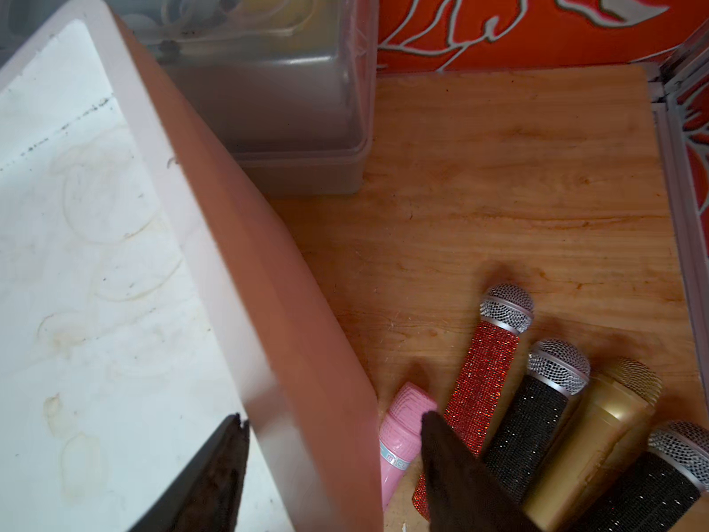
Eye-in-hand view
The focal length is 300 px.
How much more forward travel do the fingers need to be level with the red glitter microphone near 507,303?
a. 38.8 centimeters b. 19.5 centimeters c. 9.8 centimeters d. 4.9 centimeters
b

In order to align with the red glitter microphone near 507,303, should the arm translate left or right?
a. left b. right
b

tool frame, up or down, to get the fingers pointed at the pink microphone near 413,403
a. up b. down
b

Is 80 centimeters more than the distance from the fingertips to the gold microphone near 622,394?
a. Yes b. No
a

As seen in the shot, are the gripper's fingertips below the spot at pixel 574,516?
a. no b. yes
a

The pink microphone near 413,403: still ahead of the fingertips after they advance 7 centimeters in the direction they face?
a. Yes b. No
a

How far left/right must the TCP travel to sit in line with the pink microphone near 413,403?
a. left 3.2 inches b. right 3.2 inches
b

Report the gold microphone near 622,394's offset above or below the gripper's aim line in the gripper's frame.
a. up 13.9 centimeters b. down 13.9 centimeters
b

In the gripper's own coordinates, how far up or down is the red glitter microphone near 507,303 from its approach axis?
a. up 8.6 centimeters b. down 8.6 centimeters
b

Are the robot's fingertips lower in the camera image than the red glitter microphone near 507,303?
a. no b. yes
b

